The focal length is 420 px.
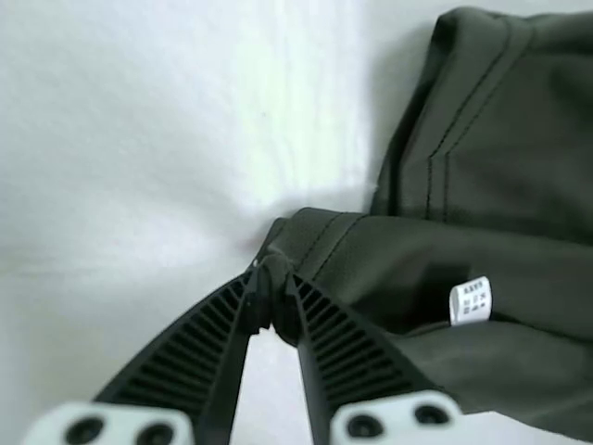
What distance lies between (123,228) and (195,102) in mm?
54

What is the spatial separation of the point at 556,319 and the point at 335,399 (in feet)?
0.368

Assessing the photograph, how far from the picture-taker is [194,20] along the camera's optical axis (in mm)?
125

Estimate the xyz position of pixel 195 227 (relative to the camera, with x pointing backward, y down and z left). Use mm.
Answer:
(-152, 2, 37)

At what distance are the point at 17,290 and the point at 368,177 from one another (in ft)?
0.462

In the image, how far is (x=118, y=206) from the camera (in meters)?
0.149

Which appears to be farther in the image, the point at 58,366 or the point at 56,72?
the point at 58,366

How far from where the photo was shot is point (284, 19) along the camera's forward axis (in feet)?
0.410

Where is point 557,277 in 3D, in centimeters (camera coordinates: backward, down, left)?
(-14.4, 1.9, -9.0)

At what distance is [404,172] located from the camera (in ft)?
0.448

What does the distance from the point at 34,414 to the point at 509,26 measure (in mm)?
242

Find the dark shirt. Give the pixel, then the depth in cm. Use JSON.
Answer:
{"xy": [482, 233], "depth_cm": 13.9}

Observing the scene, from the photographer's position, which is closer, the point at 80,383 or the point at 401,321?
the point at 401,321

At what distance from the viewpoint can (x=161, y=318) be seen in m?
0.169

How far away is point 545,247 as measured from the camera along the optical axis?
14.1 centimetres

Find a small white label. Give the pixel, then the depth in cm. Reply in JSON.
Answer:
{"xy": [470, 302], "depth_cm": 14.4}

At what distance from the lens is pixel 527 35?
0.125 meters

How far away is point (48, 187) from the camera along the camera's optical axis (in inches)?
5.75
